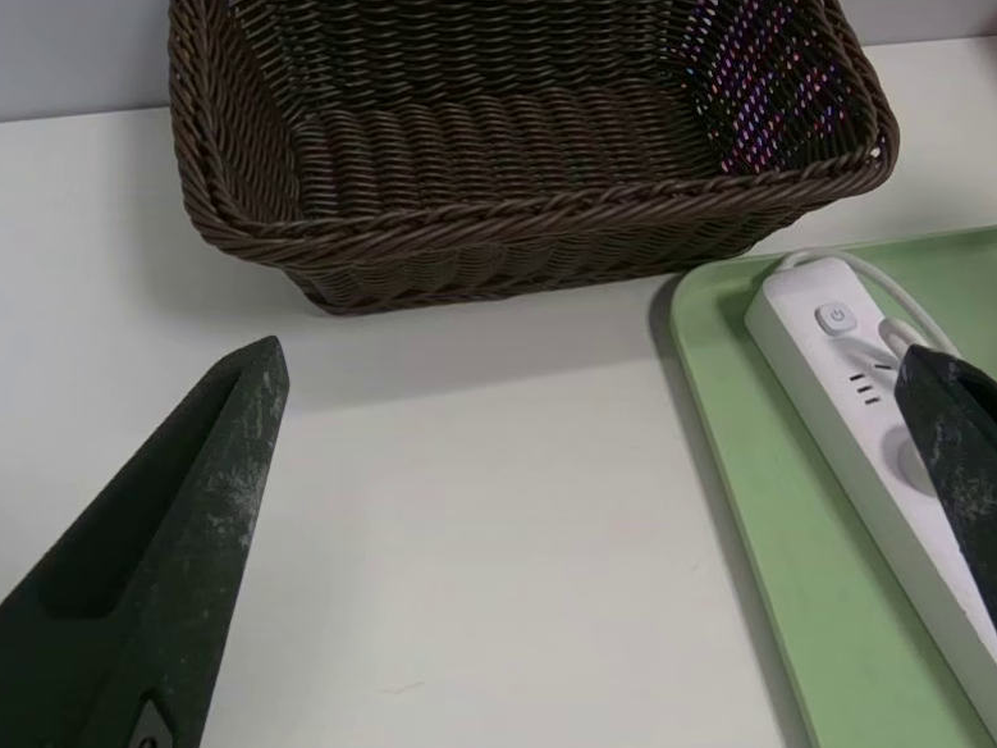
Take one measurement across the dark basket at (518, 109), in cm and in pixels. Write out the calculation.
Real size ≈ 29.9 cm
Edges: (173, 119), (892, 119)
Size in pixels = 892 - 173 = 719 px
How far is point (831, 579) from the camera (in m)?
0.35
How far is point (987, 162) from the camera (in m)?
0.49
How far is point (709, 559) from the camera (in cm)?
35.6
